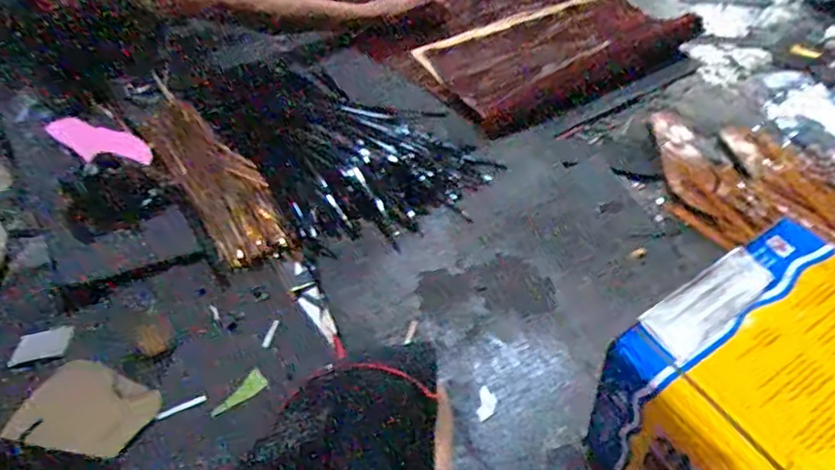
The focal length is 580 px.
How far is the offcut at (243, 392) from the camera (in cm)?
75.4
